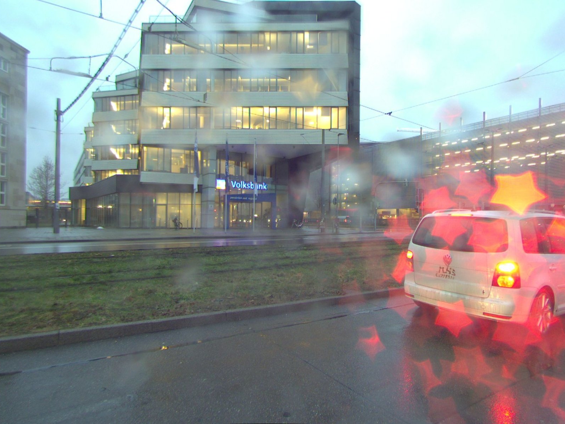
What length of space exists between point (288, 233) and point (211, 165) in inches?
551

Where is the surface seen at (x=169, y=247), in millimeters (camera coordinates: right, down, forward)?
(-4523, 1356, 13722)

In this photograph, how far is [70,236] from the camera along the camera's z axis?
17.3 meters

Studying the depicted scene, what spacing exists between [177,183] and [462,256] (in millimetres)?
35371

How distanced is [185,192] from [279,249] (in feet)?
86.1

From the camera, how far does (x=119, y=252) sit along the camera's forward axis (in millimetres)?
12164

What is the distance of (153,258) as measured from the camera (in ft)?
34.5

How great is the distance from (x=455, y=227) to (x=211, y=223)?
32.6m

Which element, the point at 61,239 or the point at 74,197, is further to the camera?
the point at 74,197

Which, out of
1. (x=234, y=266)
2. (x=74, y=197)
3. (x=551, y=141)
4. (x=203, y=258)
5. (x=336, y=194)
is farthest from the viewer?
(x=551, y=141)

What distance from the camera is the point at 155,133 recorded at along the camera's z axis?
34617 millimetres

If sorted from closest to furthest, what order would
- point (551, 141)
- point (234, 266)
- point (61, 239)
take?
point (234, 266), point (61, 239), point (551, 141)

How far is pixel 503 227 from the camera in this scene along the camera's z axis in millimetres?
4512

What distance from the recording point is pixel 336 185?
3224 centimetres

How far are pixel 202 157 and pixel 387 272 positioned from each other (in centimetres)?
3154

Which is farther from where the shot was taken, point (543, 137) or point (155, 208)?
point (543, 137)

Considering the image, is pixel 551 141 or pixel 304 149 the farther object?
pixel 551 141

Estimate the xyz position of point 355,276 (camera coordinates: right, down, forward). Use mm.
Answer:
(1613, 1371, 7764)

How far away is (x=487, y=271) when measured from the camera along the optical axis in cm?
451

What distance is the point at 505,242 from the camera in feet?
14.6

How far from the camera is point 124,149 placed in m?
52.8

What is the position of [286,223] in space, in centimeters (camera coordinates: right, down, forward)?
(46, 134, 4320)

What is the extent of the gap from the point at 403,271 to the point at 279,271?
335 centimetres
